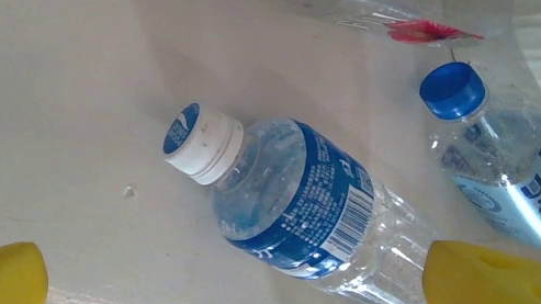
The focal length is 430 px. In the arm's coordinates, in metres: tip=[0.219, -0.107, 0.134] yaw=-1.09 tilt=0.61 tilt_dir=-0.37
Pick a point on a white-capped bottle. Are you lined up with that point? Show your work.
White-capped bottle: pixel (297, 209)
Spot straight below the gripper: (113, 167)
Offset right in the image ≈ 0.058 m
Offset up in the image ≈ -0.011 m
Image right, in the arm's axes = (cos(yaw), sin(yaw)) = (cos(-1.09), sin(-1.09)) = (0.462, -0.887)
Image up, in the arm's axes = (-sin(yaw), cos(yaw)) = (0.887, 0.462)
Move = offset right · image right + offset up · image up = 0.058 · (0.462, -0.887) + (-0.011) · (0.887, 0.462) = (0.017, -0.057) m
Goal = tip + move = (0.219, -0.107) + (0.017, -0.057) = (0.236, -0.164) m
Length of the move = √(0.017² + (-0.057)²) = 0.059 m
Lined up (within 0.02 m)? 0.059 ≥ 0.02, so no
